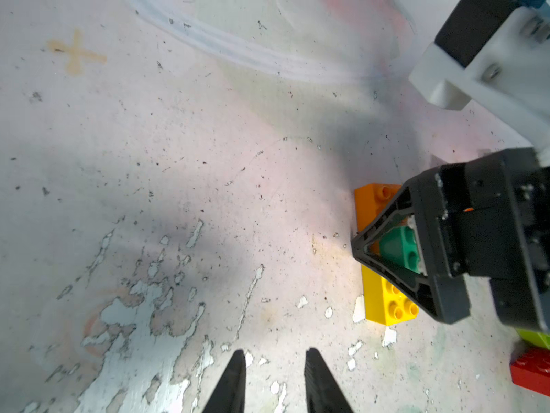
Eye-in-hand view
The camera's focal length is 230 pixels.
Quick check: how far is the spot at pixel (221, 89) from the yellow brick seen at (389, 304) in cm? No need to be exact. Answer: About 18 cm apart.
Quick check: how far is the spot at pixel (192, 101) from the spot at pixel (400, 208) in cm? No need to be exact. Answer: About 14 cm apart.
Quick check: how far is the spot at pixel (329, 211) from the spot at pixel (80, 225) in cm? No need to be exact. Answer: About 15 cm apart.
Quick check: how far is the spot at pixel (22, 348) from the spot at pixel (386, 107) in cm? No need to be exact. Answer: About 28 cm apart.
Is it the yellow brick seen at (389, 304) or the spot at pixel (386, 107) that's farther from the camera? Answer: That's the spot at pixel (386, 107).
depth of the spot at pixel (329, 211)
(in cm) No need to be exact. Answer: Looks like 17 cm.
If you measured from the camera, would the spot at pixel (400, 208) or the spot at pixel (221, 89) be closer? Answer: The spot at pixel (400, 208) is nearer the lens.
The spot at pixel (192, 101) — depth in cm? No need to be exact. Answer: I'd estimate 15 cm.
